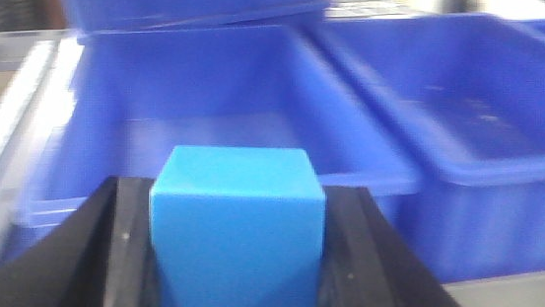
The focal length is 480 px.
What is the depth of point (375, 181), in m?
0.446
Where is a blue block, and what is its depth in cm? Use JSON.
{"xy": [238, 212], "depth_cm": 9.8}
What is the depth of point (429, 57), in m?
0.891
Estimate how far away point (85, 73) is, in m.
0.659
